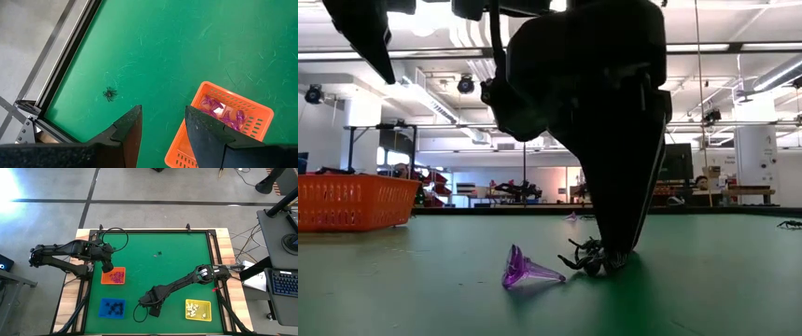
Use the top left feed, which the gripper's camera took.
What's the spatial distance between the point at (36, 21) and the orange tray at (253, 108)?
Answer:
193.9 cm.
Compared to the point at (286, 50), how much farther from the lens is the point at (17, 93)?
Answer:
116.6 cm.
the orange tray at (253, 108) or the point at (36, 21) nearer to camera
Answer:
The orange tray at (253, 108).
